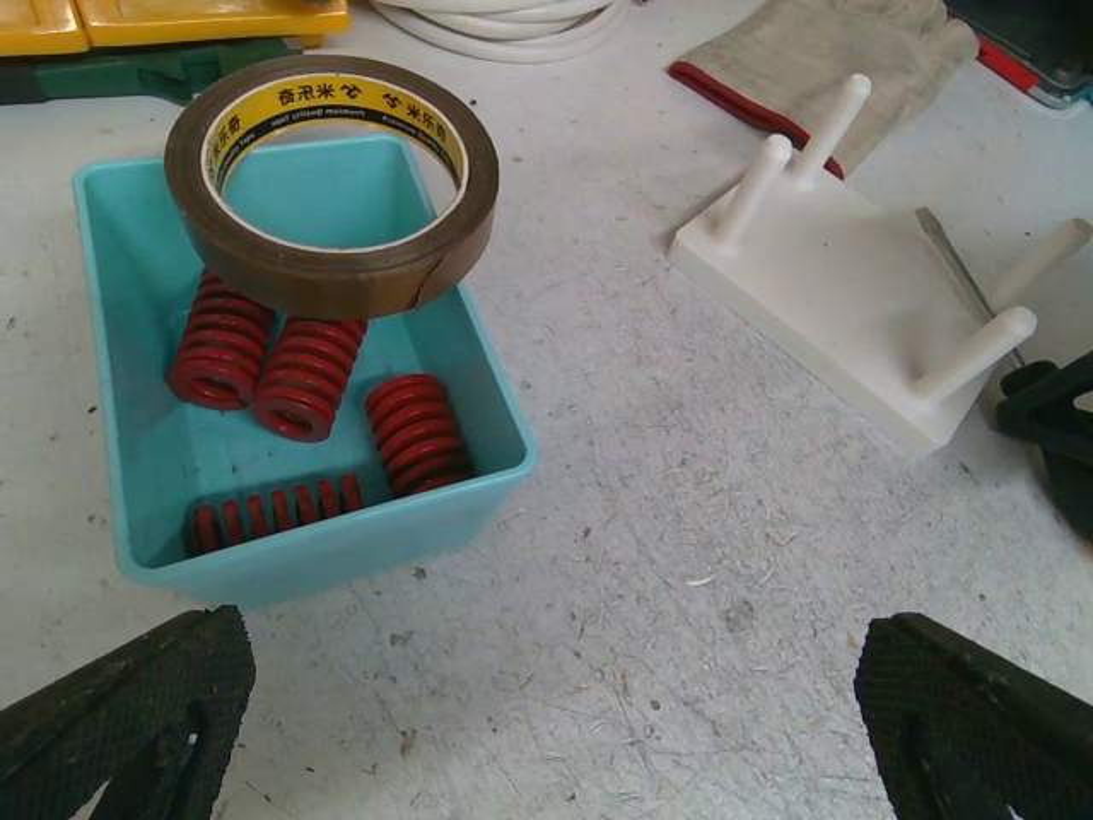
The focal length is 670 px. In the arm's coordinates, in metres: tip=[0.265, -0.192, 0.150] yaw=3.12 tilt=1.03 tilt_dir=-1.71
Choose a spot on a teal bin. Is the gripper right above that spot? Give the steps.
Teal bin: at (180, 456)
Going straight down, the gripper lands at: (479, 757)
Gap right in the image ≈ -0.110 m
Gap up in the image ≈ 0.086 m
Image right, in the arm's axes = (cos(yaw), sin(yaw)) = (cos(3.12), sin(3.12)) = (-1.000, 0.022)
Image up, in the arm's axes = (-sin(yaw), cos(yaw)) = (-0.022, -1.000)
Move = gap right × image right + gap up × image up = -0.110 × (-1.000, 0.022) + 0.086 × (-0.022, -1.000) = (0.108, -0.088) m
Goal = tip + move = (0.265, -0.192) + (0.108, -0.088) = (0.373, -0.280) m
Distance to move = √(0.108² + (-0.088)²) = 0.139 m
Lined up (within 0.02 m)? 0.139 ≥ 0.02, so no
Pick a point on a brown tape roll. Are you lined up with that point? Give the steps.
Brown tape roll: at (291, 93)
Going straight down, the gripper lands at: (479, 757)
Gap right in the image ≈ -0.085 m
Gap up in the image ≈ 0.187 m
Image right, in the arm's axes = (cos(yaw), sin(yaw)) = (cos(3.12), sin(3.12)) = (-1.000, 0.022)
Image up, in the arm's axes = (-sin(yaw), cos(yaw)) = (-0.022, -1.000)
Move = gap right × image right + gap up × image up = -0.085 × (-1.000, 0.022) + 0.187 × (-0.022, -1.000) = (0.081, -0.189) m
Goal = tip + move = (0.265, -0.192) + (0.081, -0.189) = (0.346, -0.381) m
Distance to move = √(0.081² + (-0.189)²) = 0.206 m
Lined up (within 0.02 m)? 0.206 ≥ 0.02, so no
